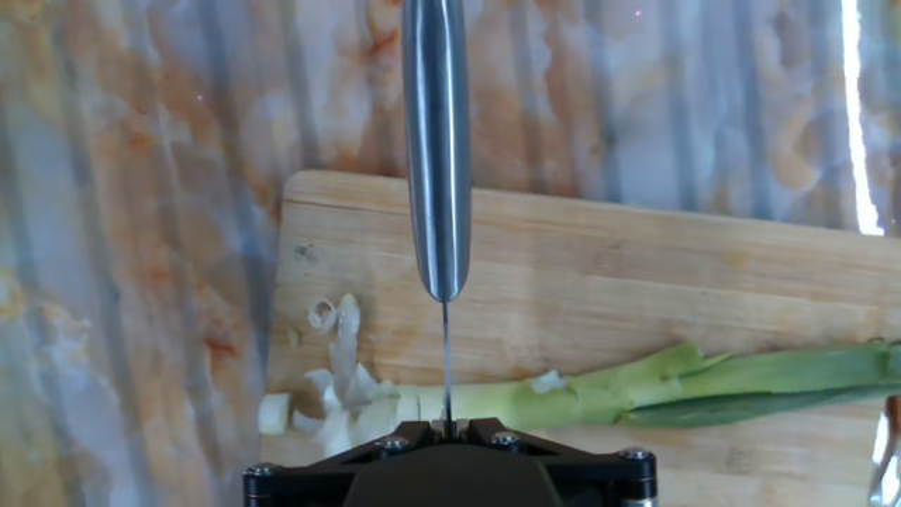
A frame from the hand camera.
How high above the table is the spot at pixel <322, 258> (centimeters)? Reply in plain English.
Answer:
Its height is 1.6 centimeters.
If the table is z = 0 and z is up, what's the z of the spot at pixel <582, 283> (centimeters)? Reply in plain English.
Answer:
Its height is 1.6 centimeters.
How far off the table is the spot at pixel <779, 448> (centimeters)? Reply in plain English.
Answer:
Its height is 1.8 centimeters.
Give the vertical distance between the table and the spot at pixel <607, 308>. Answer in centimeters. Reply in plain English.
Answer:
It's 1.6 centimeters up.
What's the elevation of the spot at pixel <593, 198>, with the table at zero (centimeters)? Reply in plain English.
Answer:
Its height is 0.0 centimeters.
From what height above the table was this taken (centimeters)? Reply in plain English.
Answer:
It's 34.7 centimeters up.
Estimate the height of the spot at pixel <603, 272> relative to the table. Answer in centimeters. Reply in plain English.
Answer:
It's 1.6 centimeters up.
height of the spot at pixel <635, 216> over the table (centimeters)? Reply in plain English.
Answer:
Its height is 1.5 centimeters.
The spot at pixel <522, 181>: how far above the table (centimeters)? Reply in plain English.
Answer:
Its height is 0.0 centimeters.
